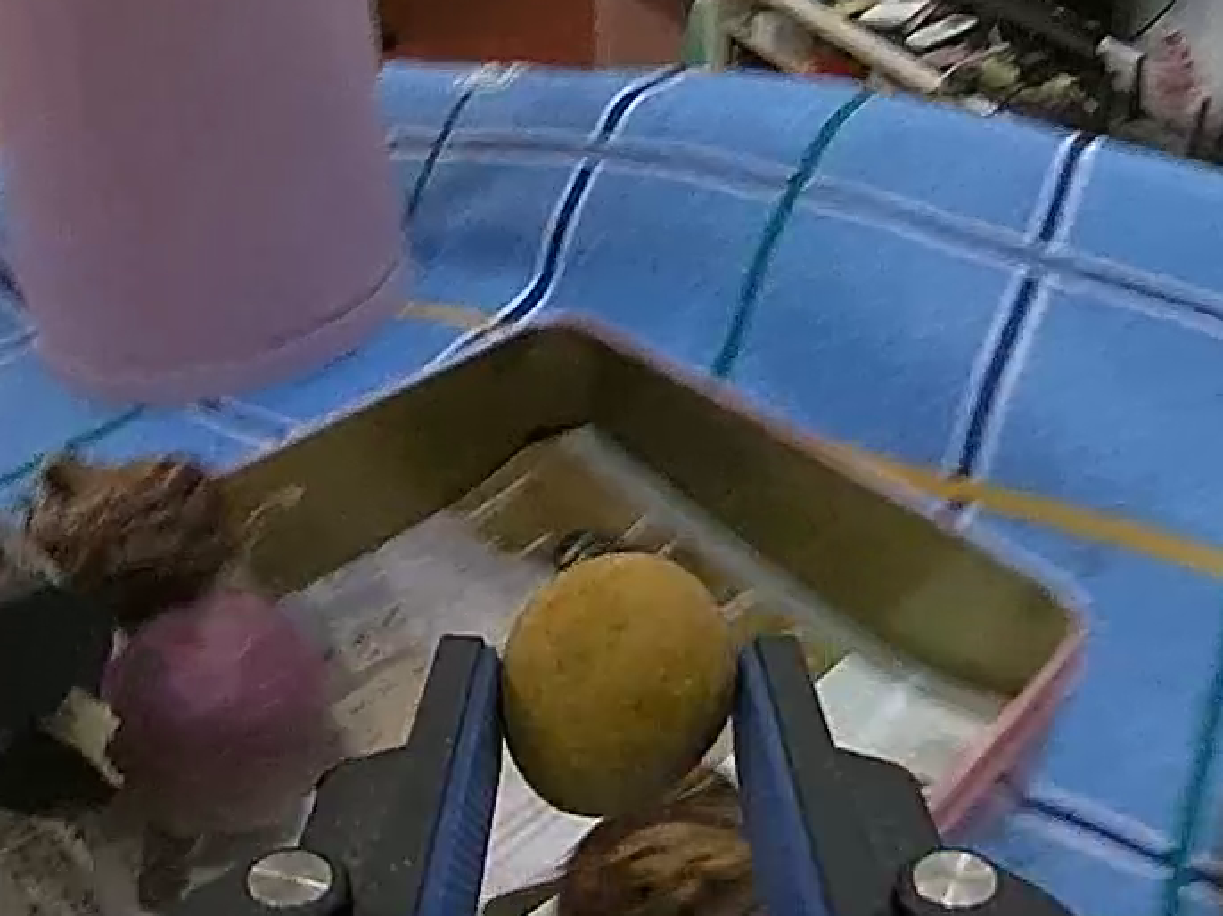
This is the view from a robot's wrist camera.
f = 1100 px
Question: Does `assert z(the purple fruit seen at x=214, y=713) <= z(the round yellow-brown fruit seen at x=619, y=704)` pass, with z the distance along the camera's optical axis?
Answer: no

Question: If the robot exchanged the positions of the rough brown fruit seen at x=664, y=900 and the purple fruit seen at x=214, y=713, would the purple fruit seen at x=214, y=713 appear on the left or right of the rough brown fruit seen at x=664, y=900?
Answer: right

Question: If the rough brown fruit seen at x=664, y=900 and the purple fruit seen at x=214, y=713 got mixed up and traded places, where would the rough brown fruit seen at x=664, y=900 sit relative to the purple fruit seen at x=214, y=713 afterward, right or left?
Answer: left

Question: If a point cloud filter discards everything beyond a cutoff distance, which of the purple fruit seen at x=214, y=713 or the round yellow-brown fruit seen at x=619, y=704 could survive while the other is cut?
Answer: the round yellow-brown fruit

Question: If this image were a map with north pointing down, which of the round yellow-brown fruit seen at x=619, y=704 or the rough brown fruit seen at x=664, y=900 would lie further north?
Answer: the rough brown fruit

